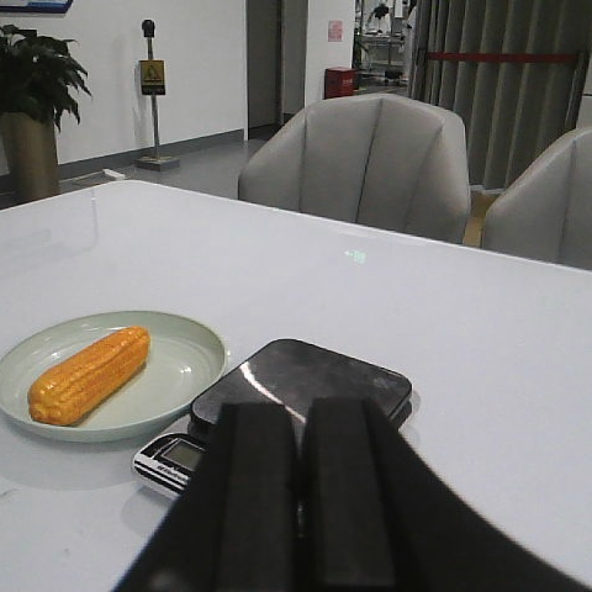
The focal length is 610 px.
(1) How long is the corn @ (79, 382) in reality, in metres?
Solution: approximately 0.125 m
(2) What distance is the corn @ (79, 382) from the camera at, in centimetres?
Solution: approximately 48.0 cm
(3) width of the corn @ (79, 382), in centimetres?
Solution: approximately 4.4 cm
